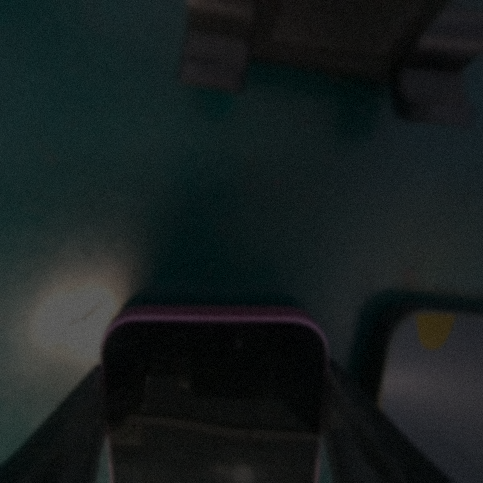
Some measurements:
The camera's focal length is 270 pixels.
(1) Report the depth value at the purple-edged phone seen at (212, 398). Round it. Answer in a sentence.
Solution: The purple-edged phone seen at (212, 398) sits about 8 centimetres away.
